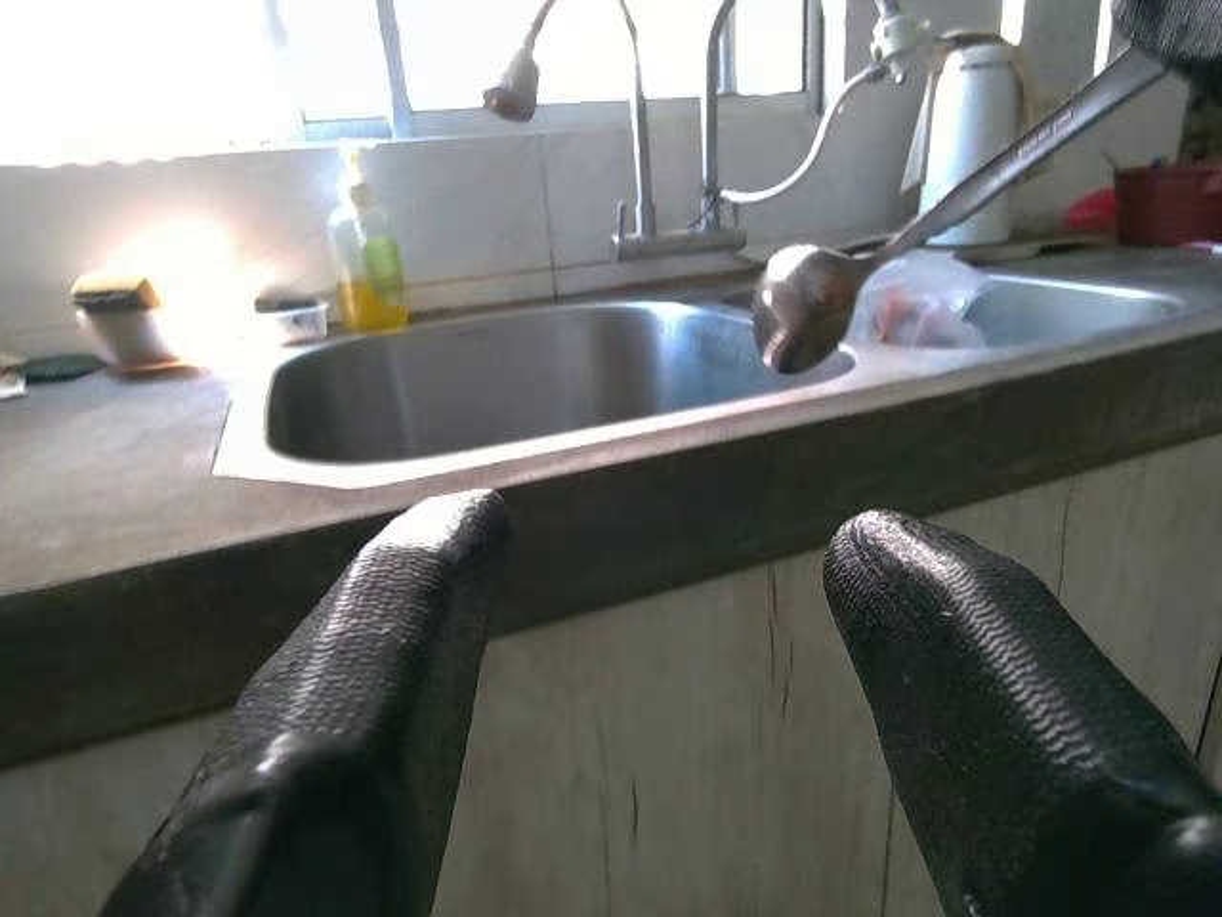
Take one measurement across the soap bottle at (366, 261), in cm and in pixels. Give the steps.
True size: about 18.6 cm
Opposite edges: (350, 145), (376, 328)
Size in the image = sqrt((376 - 350)^2 + (328 - 145)^2) = 185 px
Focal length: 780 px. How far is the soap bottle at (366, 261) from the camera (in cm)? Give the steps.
Distance from the camera = focal length * true size / size in the image = 780 * 18.6 / 185 = 78.4 cm
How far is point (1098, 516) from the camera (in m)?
0.61
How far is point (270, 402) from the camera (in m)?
0.61
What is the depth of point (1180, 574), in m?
0.69
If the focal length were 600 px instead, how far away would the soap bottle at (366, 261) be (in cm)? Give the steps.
Distance from the camera = focal length * true size / size in the image = 600 * 18.6 / 185 = 60.3 cm
